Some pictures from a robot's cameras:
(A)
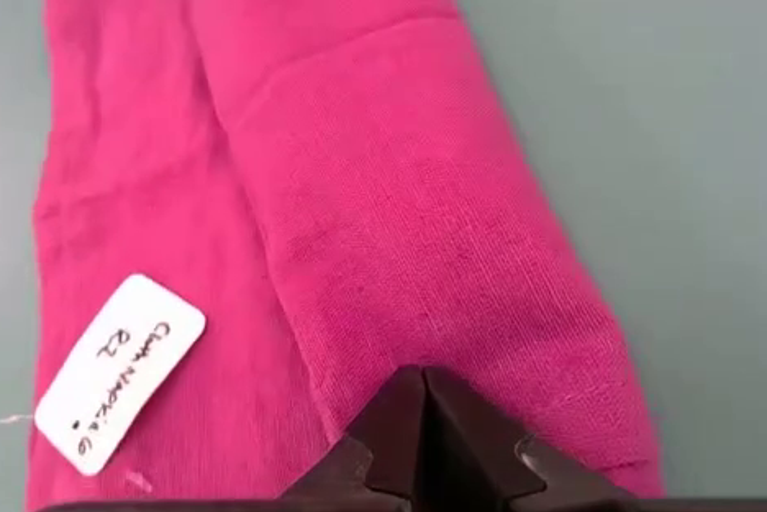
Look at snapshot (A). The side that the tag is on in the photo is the left.
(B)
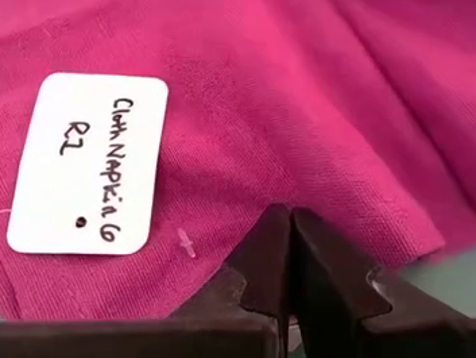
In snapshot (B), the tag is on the left.
